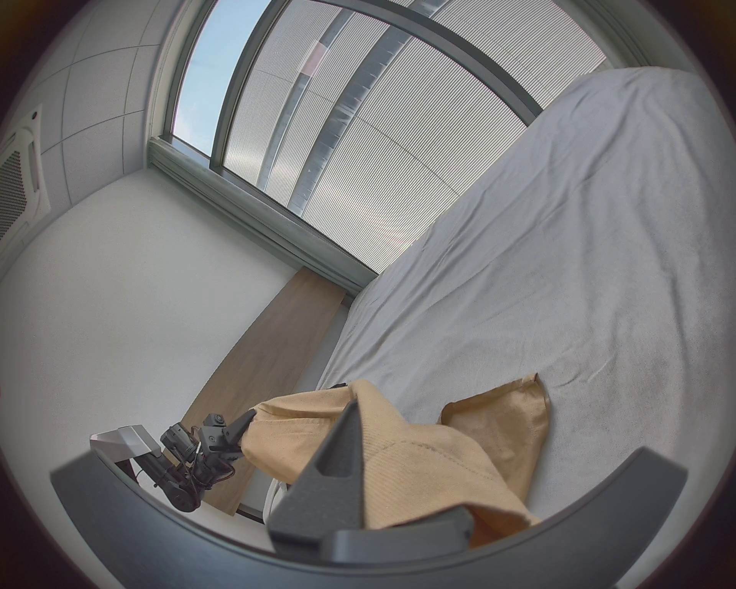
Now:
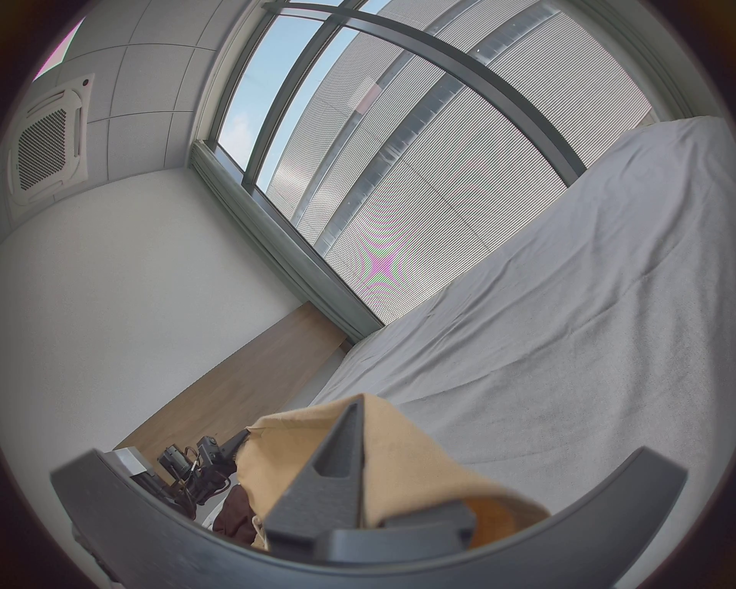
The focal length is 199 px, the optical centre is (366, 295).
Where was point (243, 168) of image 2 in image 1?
[207, 153]
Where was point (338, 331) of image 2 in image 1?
[337, 288]
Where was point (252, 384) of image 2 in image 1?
[274, 352]
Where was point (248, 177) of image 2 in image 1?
[215, 160]
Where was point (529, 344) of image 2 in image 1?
[512, 239]
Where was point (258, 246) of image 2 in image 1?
[242, 225]
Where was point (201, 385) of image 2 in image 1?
[226, 366]
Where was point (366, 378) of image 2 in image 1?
[381, 312]
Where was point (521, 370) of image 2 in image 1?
[510, 255]
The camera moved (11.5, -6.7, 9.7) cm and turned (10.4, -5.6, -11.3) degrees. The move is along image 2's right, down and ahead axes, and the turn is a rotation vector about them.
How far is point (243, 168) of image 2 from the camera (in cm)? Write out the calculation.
Match in image 1: (207, 153)
Lens distortion: too large to triangulate
Estimated depth ≈ 145.9 cm
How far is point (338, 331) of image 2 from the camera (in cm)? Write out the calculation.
Match in image 1: (337, 288)
Lens distortion: small
With the camera's turn undone = (337, 288) rotated by (-10.4, 5.6, 11.3) degrees = (355, 320)
Disparity in x = 355 − 338 = 17 px
Pixels from centre = 355 − 366 = -11 px
Depth = (focal length × move right − pixels from centre × move ahead) ÷ disparity = (199 × 11.5 − (-11) × 9.7) ÷ 17 = (2288.5 − (-106.7)) ÷ 17 = 2395.2 ÷ 17 = 140.9 cm
